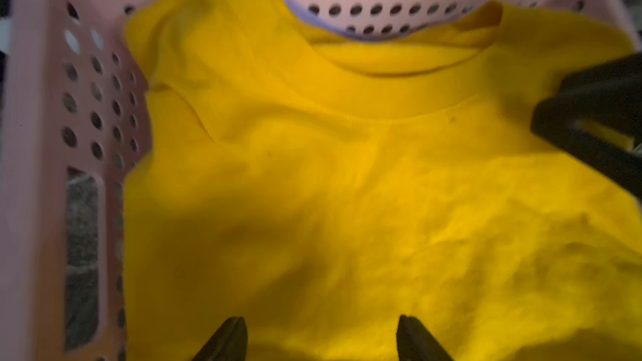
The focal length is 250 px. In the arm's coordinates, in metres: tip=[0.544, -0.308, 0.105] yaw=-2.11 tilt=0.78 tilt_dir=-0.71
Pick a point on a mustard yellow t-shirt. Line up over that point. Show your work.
Mustard yellow t-shirt: pixel (356, 202)
Going straight down, the gripper lands at: (312, 315)
Error right in the picture ~ 0.024 m
Error up in the picture ~ 0.053 m
Picture right, in the arm's axes = (cos(yaw), sin(yaw)) = (cos(-2.11), sin(-2.11)) = (-0.513, -0.858)
Picture up, in the arm's axes = (-sin(yaw), cos(yaw)) = (0.858, -0.513)
Move = error right * picture right + error up * picture up = 0.024 * (-0.513, -0.858) + 0.053 * (0.858, -0.513) = (0.033, -0.048) m
New position = tip + move = (0.544, -0.308) + (0.033, -0.048) = (0.577, -0.356) m
Length of the move = sqrt(0.033**2 + (-0.048)**2) = 0.058 m
Already lined up (within 0.02 m)? 0.058 >= 0.02, so no
